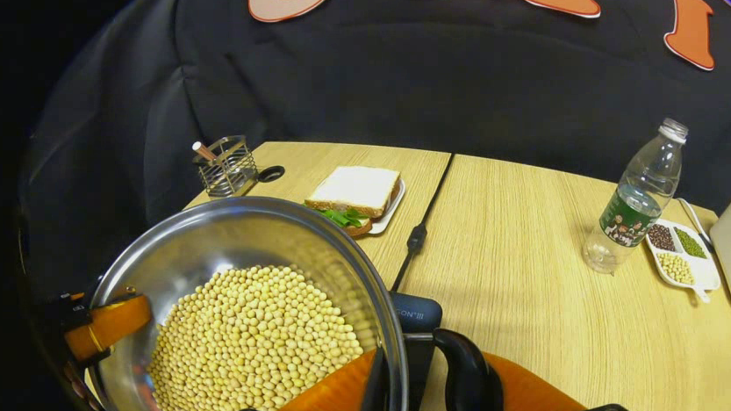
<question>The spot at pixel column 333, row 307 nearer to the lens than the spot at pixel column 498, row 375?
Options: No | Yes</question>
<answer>No</answer>
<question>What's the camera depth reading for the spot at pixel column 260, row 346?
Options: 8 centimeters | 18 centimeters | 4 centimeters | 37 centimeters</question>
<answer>18 centimeters</answer>
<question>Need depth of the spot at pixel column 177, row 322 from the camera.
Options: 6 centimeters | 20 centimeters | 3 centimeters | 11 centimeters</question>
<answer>20 centimeters</answer>
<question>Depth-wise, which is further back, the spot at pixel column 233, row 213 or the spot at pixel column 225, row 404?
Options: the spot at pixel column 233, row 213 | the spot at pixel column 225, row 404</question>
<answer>the spot at pixel column 233, row 213</answer>
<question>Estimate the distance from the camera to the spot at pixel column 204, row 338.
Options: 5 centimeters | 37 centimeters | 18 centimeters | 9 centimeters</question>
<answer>18 centimeters</answer>
